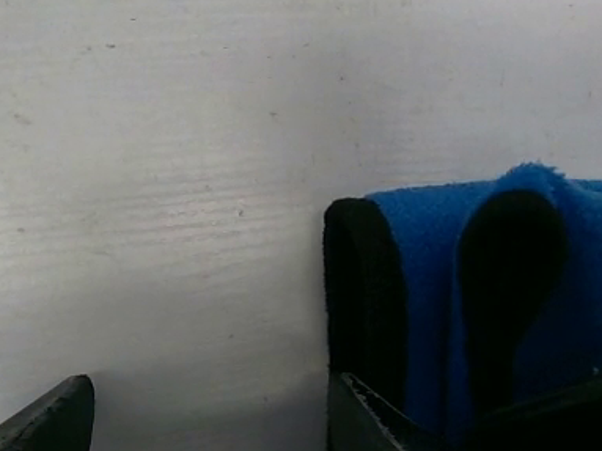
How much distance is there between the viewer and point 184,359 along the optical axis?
0.496 feet

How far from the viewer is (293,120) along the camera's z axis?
0.543 feet

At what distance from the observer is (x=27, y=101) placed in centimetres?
14.8

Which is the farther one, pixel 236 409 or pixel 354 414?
pixel 236 409

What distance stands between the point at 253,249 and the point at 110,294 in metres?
0.04

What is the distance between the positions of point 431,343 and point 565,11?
11.1 cm

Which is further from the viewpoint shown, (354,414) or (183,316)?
(183,316)

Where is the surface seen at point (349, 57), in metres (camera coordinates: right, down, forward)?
(0.013, -0.045, 0.171)

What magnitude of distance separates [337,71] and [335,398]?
86 millimetres

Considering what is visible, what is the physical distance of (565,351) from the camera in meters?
0.12

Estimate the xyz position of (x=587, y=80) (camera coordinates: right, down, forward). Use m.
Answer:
(0.083, -0.042, 0.190)

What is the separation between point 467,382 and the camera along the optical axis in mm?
134

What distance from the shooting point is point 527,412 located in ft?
0.36

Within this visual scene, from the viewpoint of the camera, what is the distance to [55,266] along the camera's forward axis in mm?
146

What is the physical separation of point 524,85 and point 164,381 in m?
0.13

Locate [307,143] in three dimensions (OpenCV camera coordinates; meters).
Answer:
(0.001, -0.021, 0.166)

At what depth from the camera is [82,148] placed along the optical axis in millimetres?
150

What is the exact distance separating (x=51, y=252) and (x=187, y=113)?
0.05 meters

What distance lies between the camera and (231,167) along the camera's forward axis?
160 millimetres

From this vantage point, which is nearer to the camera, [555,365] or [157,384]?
[555,365]

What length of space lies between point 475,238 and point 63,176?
98 mm
